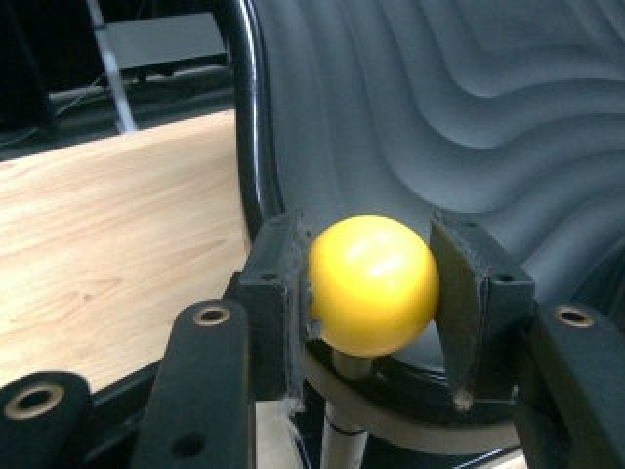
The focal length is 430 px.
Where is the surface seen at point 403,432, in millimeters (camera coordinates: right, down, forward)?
(23, 50, 106)

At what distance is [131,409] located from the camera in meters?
0.068

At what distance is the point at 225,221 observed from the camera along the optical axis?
322mm

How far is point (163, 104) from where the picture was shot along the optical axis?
184.2cm

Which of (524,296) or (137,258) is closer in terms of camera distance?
(524,296)

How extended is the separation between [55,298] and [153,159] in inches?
6.45

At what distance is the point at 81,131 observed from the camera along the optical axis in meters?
1.627

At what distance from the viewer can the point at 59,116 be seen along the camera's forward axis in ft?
5.564

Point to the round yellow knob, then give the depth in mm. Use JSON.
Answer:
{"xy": [370, 284], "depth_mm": 87}

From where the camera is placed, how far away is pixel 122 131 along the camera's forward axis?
1602 mm

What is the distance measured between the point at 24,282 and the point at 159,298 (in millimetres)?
89

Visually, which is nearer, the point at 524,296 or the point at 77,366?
the point at 524,296

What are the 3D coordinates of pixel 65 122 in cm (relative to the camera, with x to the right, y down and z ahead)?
(-95.6, -43.5, 167.0)

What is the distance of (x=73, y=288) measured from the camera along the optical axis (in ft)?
0.887

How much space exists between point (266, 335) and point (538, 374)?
46mm

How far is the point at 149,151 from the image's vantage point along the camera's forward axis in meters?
0.397

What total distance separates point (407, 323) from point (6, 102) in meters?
1.757

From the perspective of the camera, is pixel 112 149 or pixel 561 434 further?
pixel 112 149
